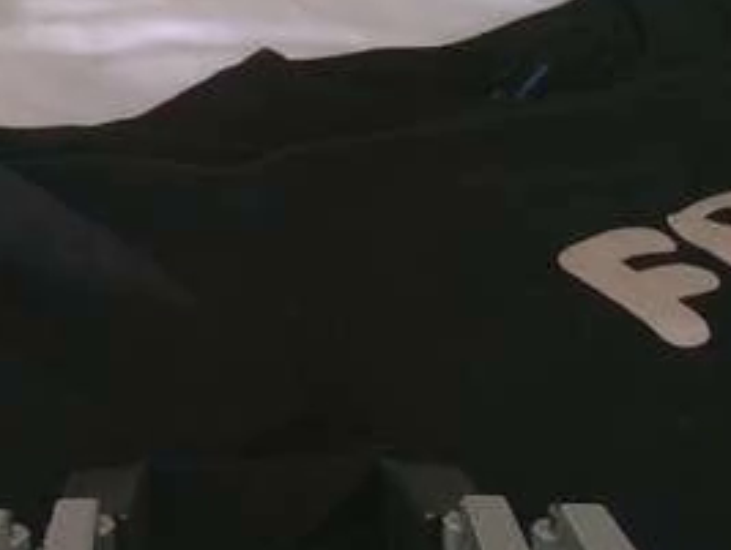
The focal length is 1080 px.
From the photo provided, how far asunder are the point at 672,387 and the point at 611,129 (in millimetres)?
132

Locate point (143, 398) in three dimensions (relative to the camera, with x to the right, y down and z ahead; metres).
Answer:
(-0.050, 0.028, 0.239)

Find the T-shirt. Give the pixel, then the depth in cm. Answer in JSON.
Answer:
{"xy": [472, 343], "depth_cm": 25.5}

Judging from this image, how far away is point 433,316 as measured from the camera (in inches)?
10.44

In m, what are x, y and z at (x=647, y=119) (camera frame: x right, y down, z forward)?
(0.087, -0.049, 0.356)

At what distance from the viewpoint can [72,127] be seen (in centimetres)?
39.0

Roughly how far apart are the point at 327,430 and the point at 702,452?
7.3 centimetres

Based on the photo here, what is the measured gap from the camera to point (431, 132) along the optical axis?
1.184ft

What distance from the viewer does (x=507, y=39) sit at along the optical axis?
452 millimetres

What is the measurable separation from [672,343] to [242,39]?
0.974 ft

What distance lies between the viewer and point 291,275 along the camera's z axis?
283 millimetres

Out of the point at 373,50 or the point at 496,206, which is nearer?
the point at 496,206

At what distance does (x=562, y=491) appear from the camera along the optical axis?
213 mm

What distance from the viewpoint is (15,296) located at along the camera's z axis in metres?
0.27

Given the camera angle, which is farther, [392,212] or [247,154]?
[247,154]

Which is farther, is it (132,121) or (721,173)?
(132,121)

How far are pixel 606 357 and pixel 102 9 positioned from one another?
416 millimetres

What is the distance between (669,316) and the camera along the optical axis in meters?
0.26
